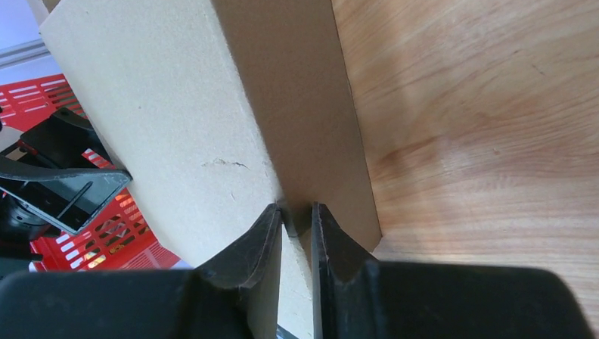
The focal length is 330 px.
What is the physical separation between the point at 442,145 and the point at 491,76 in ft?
0.12

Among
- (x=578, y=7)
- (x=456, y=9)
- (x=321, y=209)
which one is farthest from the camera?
(x=321, y=209)

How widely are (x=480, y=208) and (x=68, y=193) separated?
0.34 meters

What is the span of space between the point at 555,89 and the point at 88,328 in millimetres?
120

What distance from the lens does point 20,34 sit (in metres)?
0.78

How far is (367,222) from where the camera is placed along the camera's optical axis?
0.18 metres

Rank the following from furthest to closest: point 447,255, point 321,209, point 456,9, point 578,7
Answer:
1. point 447,255
2. point 321,209
3. point 456,9
4. point 578,7

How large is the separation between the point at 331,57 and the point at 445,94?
0.05 m

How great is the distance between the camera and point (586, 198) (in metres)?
0.10

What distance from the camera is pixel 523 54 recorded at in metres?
0.10

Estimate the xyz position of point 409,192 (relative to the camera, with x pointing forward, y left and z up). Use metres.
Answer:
(0.162, -0.055, -0.011)

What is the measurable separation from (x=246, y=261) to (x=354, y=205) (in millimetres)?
100

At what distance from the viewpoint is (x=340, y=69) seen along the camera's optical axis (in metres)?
0.15

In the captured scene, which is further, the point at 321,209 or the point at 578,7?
the point at 321,209

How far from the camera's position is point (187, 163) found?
186 millimetres

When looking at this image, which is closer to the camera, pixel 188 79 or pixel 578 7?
pixel 578 7

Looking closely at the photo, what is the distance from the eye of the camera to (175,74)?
14.1cm

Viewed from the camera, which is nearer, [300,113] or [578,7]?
[578,7]

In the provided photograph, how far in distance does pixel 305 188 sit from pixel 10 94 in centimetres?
67.8

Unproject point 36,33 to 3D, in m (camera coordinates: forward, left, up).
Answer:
(0.808, 0.668, 0.345)

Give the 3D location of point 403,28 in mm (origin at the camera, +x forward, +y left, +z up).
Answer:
(120, -38, 52)

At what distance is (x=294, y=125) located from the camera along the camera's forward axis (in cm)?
13.1

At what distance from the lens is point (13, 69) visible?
2.651ft
